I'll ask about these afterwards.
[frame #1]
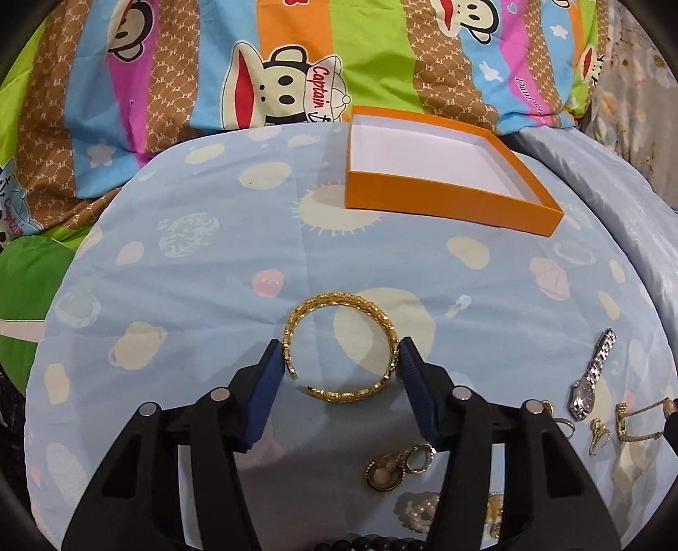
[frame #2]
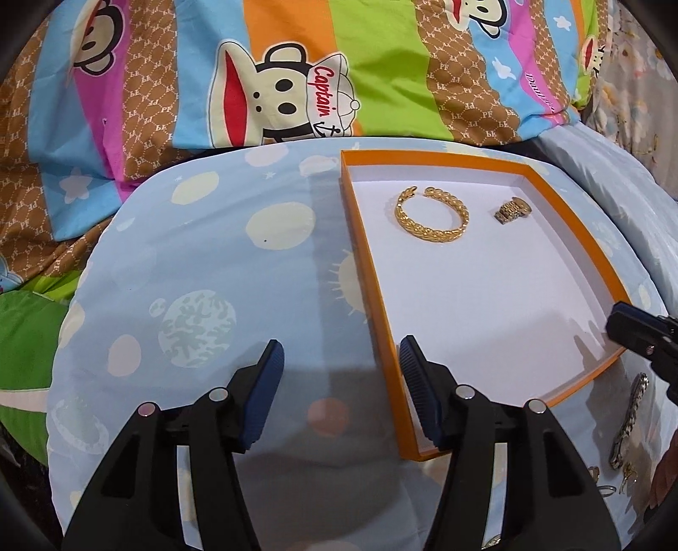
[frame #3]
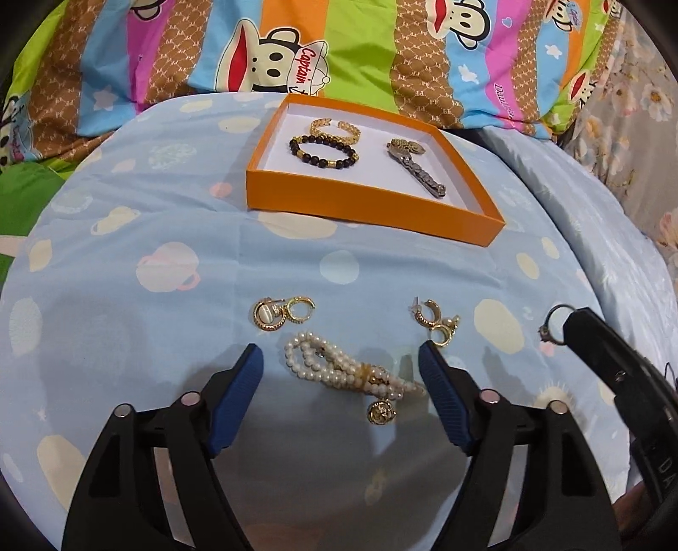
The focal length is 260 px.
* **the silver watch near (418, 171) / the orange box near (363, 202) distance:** 116 millimetres
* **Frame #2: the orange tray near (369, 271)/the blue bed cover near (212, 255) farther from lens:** The blue bed cover
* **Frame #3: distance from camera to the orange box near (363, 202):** 171 millimetres
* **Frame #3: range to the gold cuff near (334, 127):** 280 millimetres
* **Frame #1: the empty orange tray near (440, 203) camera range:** 182 millimetres
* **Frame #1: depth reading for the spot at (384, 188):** 177 millimetres
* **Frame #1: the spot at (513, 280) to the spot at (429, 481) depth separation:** 72 millimetres
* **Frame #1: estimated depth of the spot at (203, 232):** 173 millimetres
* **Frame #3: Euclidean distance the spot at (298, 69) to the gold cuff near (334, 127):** 237 millimetres
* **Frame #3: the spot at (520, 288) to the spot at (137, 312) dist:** 284 millimetres
